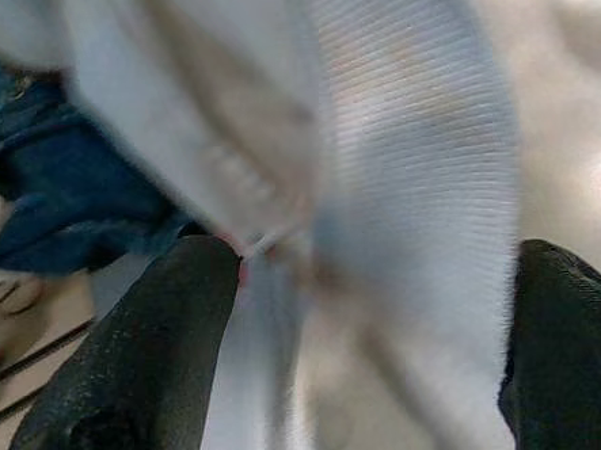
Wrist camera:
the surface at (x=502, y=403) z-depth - 3.3 in
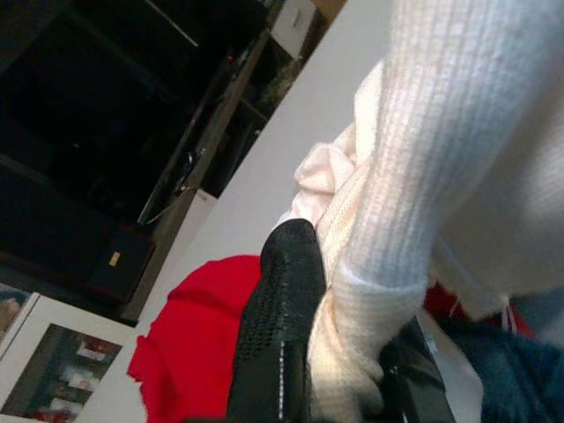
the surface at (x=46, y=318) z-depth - 39.6 in
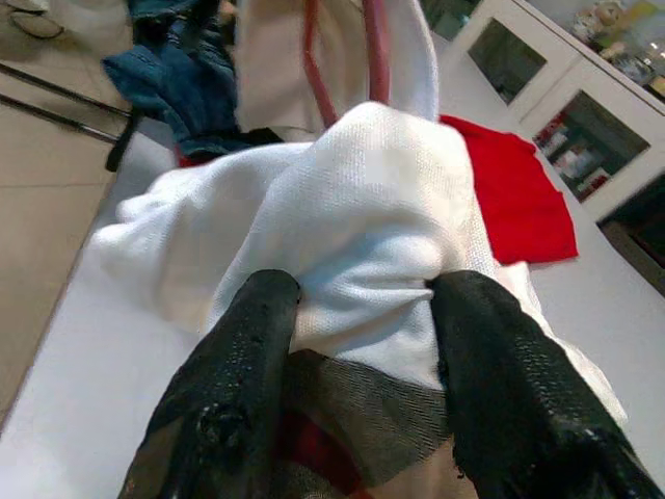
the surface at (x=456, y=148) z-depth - 3.9 in
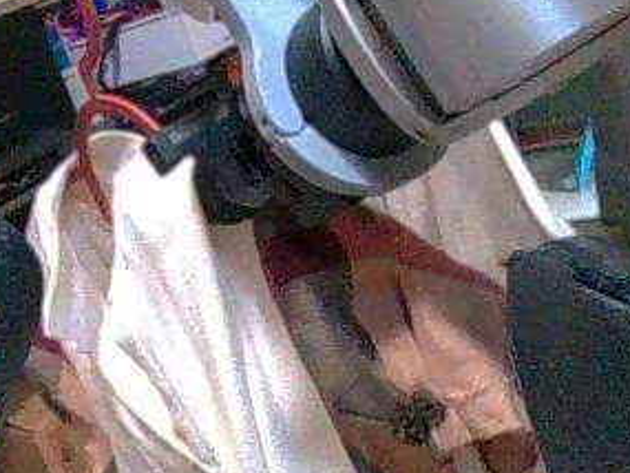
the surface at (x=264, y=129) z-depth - 9.3 in
